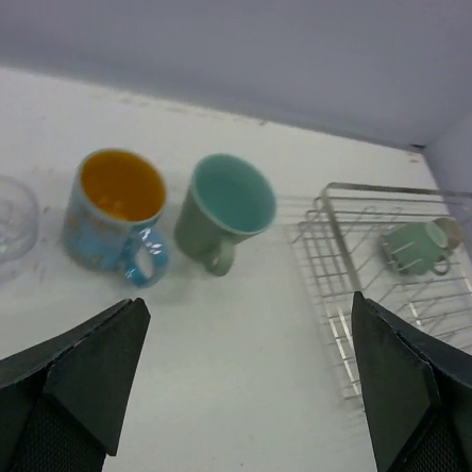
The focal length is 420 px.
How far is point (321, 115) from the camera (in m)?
0.801
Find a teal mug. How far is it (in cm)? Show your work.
Position in the image: (416, 247)
Edges: (384, 248), (449, 248)
Apparent size = 449 - 384 = 65 px
Physical size: about 10.3 cm
Depth = focal length * physical size / apparent size = 420 * 10.3 / 65 = 66.6 cm
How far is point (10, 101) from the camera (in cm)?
49.1
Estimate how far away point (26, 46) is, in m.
0.527
